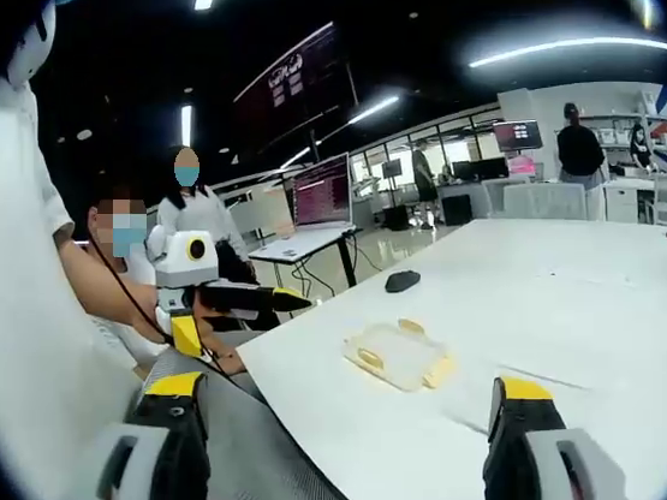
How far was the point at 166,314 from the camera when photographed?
0.231 metres

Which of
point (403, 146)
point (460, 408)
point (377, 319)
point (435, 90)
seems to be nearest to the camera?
point (460, 408)

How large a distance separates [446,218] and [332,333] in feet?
14.437

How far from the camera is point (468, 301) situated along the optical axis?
46.2cm

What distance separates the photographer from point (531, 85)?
2.935 metres

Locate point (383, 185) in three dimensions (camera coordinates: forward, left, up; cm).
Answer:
(516.8, -105.9, 136.5)

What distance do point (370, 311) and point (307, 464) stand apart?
0.367 meters

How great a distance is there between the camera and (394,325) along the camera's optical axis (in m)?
0.468

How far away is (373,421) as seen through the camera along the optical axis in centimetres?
25.9

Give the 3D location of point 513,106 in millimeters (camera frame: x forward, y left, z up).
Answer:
(3352, -3410, 2810)

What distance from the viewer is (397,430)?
23.3cm

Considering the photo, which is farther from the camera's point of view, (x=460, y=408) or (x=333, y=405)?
(x=333, y=405)

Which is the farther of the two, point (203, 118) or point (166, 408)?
point (203, 118)

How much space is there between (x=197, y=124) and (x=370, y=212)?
373.9 centimetres

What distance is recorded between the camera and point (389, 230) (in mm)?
5152

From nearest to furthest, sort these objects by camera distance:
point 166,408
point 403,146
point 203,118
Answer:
point 166,408 → point 203,118 → point 403,146

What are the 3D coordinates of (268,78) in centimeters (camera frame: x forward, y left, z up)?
(80.8, 26.3, 67.4)

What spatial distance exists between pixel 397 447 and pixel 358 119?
221.43 inches

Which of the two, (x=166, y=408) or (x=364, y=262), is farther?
(x=364, y=262)

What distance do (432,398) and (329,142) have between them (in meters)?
5.799

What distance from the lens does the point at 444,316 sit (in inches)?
17.39

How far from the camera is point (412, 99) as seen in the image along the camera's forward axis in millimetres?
4483

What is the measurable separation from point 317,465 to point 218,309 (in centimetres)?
22.2
